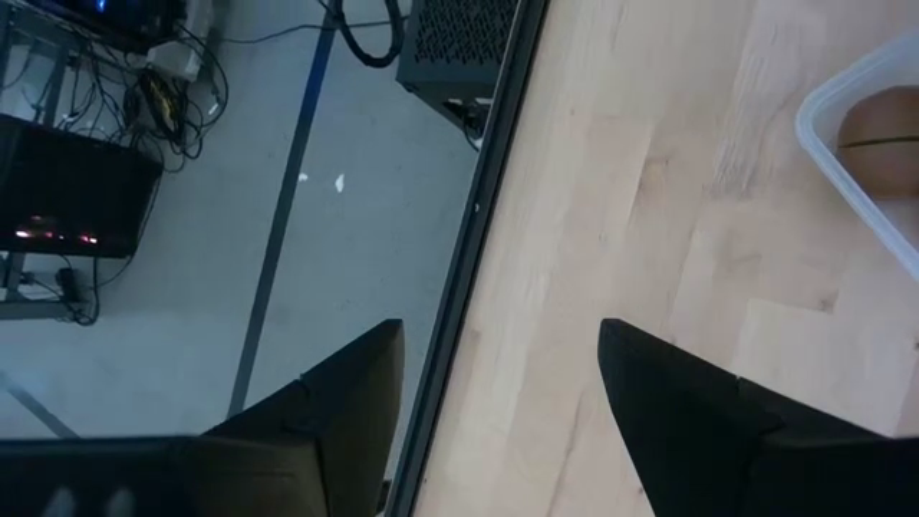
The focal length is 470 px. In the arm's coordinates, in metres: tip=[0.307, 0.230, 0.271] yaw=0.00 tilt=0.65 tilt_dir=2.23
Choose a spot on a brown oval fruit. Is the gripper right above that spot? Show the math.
Brown oval fruit: at (882, 119)
Spot straight below the gripper: (632, 336)
Gap right in the image ≈ 0.149 m
Gap up in the image ≈ 0.122 m
Image right, in the arm's axes = (cos(yaw), sin(yaw)) = (cos(0.00), sin(0.00)) = (1.000, 0.000)
Image up, in the arm's axes = (-sin(yaw), cos(yaw)) = (0.000, 1.000)
Move = gap right * image right + gap up * image up = 0.149 * (1.000, 0.000) + 0.122 * (0.000, 1.000) = (0.149, 0.122) m
Goal = tip + move = (0.307, 0.230) + (0.149, 0.122) = (0.456, 0.352) m
Distance to move = sqrt(0.149^2 + 0.122^2) = 0.193 m
Lined up (within 0.02 m)? 0.193 >= 0.02, so no
